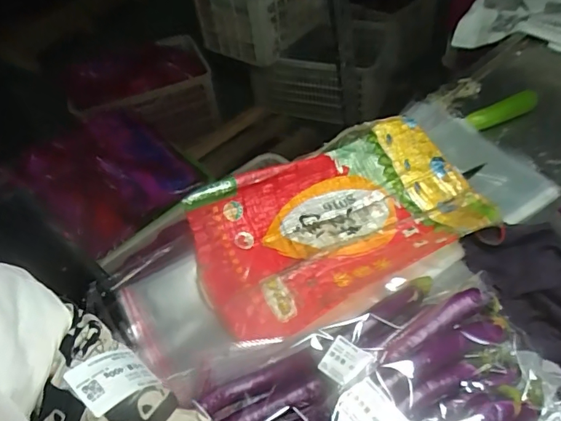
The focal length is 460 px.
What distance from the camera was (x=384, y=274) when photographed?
564mm

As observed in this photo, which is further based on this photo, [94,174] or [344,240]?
[94,174]

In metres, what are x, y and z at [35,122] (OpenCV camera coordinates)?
(-0.601, -0.217, 1.138)

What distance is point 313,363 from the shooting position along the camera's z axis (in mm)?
482

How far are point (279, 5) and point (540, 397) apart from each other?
1665 millimetres

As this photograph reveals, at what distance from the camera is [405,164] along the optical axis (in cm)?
66.0

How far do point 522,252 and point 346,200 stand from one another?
0.23 m

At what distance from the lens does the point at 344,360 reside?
47.0 centimetres

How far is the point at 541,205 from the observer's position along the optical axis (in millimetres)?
634

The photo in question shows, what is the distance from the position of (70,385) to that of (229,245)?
31.3 centimetres

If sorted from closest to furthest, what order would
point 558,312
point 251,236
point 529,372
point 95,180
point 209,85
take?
point 529,372 → point 558,312 → point 251,236 → point 95,180 → point 209,85

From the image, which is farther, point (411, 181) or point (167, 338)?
point (411, 181)

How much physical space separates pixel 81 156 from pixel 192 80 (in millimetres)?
607

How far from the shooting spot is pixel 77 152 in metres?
1.37

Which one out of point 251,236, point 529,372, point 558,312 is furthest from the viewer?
point 251,236

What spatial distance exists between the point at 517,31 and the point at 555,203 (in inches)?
18.29

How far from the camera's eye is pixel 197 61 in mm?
1764

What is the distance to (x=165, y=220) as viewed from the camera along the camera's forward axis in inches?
45.96

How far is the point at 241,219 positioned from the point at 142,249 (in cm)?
60.3

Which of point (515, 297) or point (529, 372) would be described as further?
point (515, 297)

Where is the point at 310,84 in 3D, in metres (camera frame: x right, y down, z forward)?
(0.124, -0.513, 1.890)

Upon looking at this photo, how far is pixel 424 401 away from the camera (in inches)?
16.88

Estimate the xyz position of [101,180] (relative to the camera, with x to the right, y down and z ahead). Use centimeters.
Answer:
(-49.7, -8.3, 128.3)
